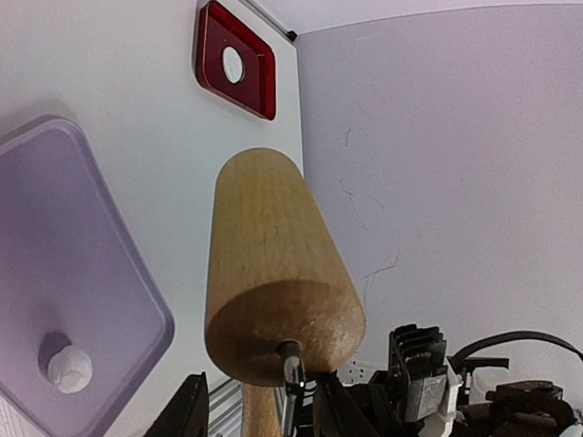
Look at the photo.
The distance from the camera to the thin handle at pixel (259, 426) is 17.5 cm.
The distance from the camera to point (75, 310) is 31.3 cm.
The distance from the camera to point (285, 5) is 74.5 cm.
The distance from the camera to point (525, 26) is 66.4 cm.
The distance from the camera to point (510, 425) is 18.7 cm.
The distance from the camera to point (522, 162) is 70.3 cm.
